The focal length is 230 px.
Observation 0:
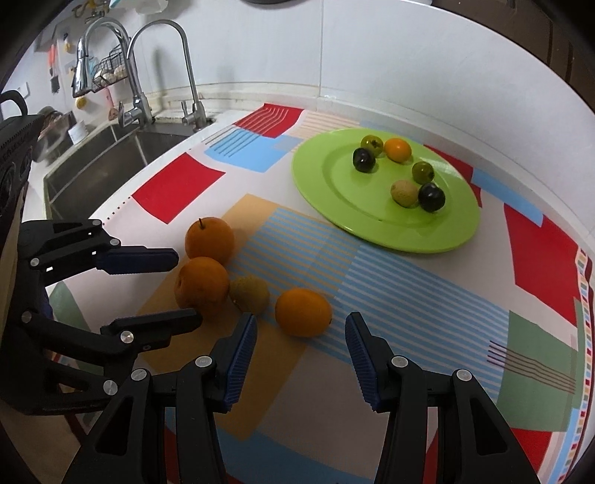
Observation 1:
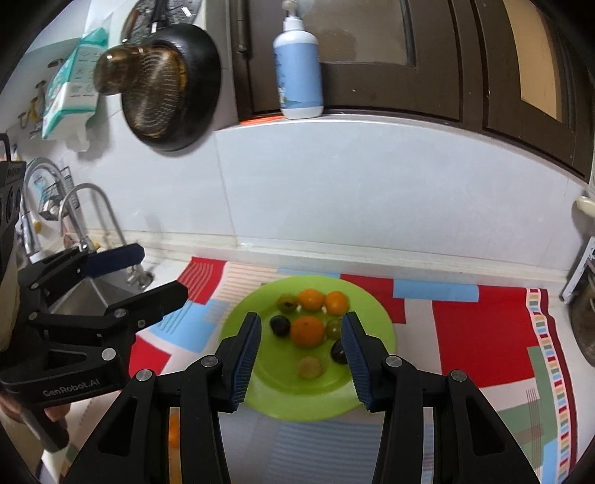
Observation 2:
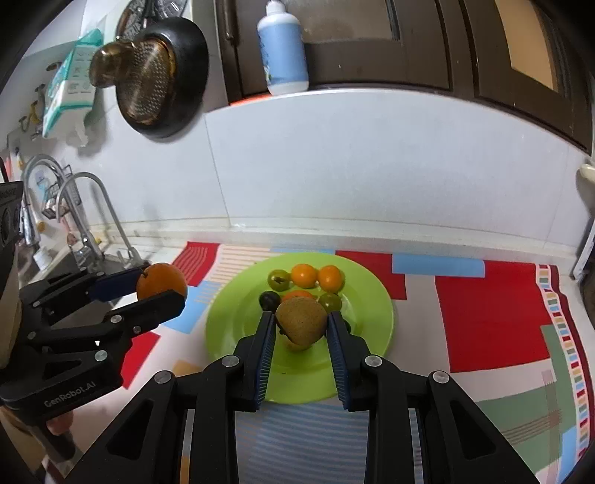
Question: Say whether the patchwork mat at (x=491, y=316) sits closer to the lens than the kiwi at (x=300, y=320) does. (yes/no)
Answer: no

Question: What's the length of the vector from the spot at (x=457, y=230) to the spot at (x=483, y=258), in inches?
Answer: Straight line: 2.6 inches.

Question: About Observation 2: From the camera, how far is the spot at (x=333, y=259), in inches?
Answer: 12.7 inches from the camera.

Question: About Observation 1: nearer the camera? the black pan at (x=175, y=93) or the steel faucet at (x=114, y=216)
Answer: the black pan

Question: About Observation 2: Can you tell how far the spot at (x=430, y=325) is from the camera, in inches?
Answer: It's about 9.2 inches away.

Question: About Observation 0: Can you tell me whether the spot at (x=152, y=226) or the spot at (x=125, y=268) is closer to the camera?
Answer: Closer: the spot at (x=125, y=268)

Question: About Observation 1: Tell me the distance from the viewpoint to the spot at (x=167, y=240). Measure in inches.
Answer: It's 17.6 inches away.

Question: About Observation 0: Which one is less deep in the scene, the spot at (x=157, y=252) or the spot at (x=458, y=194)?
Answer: The spot at (x=157, y=252) is nearer.

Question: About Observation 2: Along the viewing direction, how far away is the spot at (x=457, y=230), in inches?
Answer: 11.2 inches or so.

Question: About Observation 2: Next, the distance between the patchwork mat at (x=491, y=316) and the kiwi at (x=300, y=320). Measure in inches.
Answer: They're about 10.9 inches apart.

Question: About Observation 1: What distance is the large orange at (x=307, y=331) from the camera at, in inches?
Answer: 10.2 inches or so.

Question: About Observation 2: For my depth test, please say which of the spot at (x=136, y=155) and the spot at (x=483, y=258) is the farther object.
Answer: The spot at (x=136, y=155), by depth.

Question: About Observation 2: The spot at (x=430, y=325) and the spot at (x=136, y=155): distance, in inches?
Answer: roughly 23.0 inches

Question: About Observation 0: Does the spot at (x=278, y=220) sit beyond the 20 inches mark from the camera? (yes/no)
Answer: no

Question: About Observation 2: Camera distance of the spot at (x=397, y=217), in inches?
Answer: About 12.1 inches.

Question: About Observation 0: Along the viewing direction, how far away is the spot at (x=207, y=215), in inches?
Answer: Approximately 8.3 inches.

